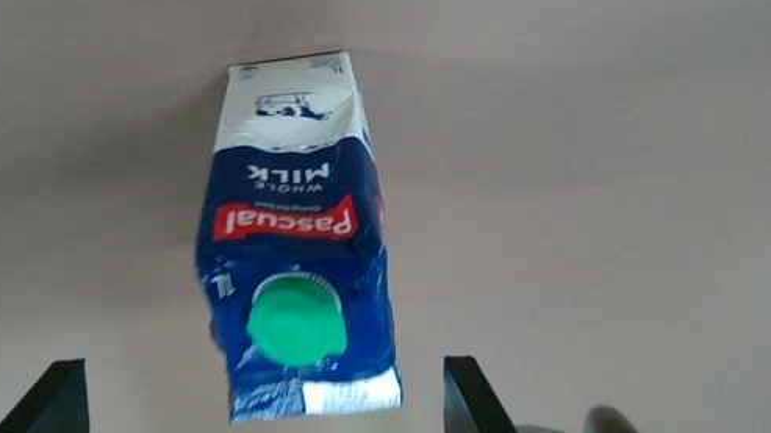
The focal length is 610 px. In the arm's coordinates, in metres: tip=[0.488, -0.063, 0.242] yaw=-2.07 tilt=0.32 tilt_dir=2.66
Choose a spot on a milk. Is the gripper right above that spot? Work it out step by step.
Milk: pixel (294, 238)
Going straight down, the gripper lands at: (274, 200)
Gap right in the image ≈ 0.008 m
Gap up in the image ≈ -0.005 m
Image right, in the arm's axes = (cos(yaw), sin(yaw)) = (cos(-2.07), sin(-2.07)) = (-0.479, -0.878)
Image up, in the arm's axes = (-sin(yaw), cos(yaw)) = (0.878, -0.479)
Move = gap right * image right + gap up * image up = 0.008 * (-0.479, -0.878) + (-0.005) * (0.878, -0.479) = (-0.008, -0.005) m
Goal = tip + move = (0.488, -0.063) + (-0.008, -0.005) = (0.480, -0.068) m
Length of the move = sqrt((-0.008)^2 + (-0.005)^2) = 0.009 m
Lined up (within 0.02 m)? 0.009 < 0.02, so yes
